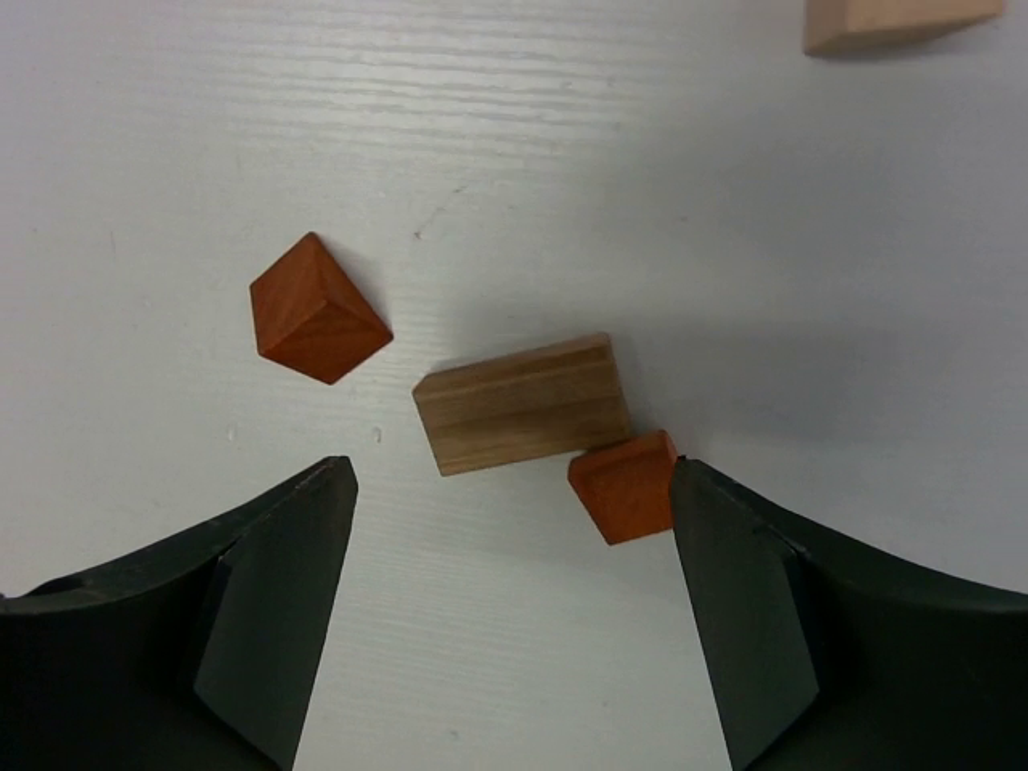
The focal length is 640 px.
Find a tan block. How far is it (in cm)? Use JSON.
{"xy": [518, 403], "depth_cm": 18.3}
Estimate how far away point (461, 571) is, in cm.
22.3
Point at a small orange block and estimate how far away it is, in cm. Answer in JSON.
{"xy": [625, 487], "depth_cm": 18.2}
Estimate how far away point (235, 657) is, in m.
0.089
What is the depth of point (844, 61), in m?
0.154
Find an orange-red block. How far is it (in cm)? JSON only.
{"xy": [318, 310], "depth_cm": 17.7}
